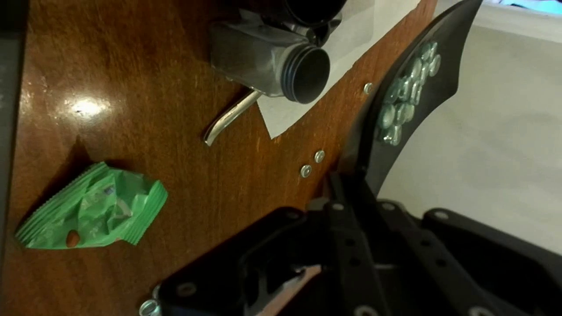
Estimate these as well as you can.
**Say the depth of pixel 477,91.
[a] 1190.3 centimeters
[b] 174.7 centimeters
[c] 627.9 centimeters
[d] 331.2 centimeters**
b

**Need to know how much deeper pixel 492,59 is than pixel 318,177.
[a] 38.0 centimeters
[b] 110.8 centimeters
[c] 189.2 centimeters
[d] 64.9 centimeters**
b

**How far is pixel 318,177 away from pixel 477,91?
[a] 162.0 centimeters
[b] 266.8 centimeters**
a

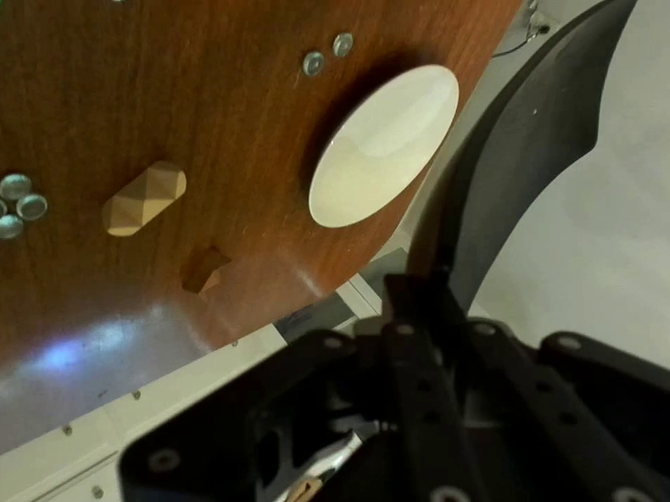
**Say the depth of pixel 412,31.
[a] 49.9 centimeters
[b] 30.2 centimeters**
a

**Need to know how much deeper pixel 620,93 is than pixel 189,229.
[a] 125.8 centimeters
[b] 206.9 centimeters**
a

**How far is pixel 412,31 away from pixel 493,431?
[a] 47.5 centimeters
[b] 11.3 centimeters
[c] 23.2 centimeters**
a

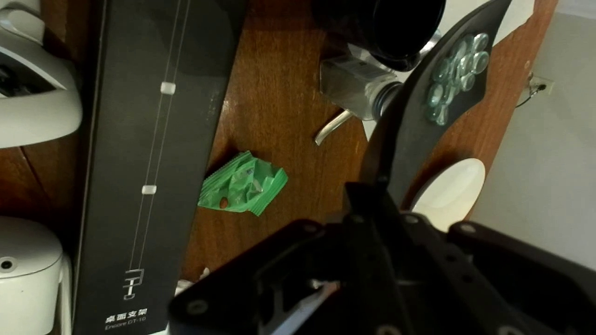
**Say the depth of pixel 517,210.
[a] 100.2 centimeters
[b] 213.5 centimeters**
b

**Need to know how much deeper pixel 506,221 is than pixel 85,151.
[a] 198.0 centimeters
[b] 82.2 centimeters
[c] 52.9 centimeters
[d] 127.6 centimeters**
a

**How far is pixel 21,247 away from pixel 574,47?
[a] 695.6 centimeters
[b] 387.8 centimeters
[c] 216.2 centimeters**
c

